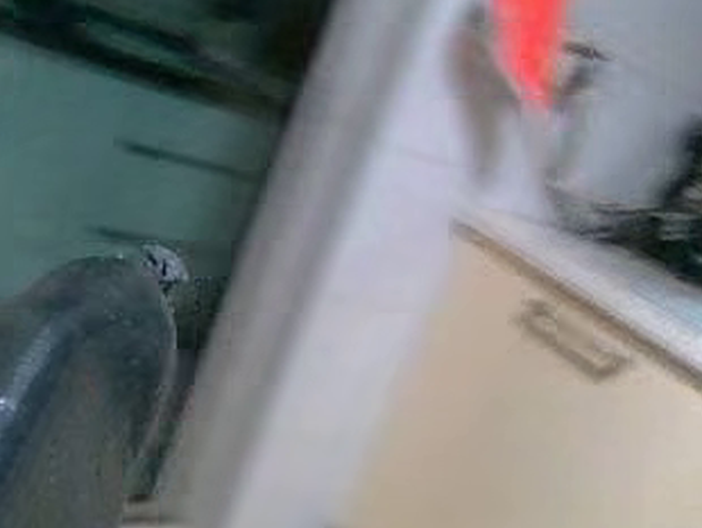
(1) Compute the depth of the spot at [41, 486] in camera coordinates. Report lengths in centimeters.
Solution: Its depth is about 6.8 cm.
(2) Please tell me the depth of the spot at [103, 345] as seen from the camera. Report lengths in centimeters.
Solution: I'd say 8.0 cm.
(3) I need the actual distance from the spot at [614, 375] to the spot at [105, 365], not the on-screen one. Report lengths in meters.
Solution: It comes to 1.225 m.
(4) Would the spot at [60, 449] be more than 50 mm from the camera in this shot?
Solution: Yep
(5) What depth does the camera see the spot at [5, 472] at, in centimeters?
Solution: Looks like 6.4 cm.
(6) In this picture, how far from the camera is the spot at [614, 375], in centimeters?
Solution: The camera is 123.7 cm from the spot at [614, 375].
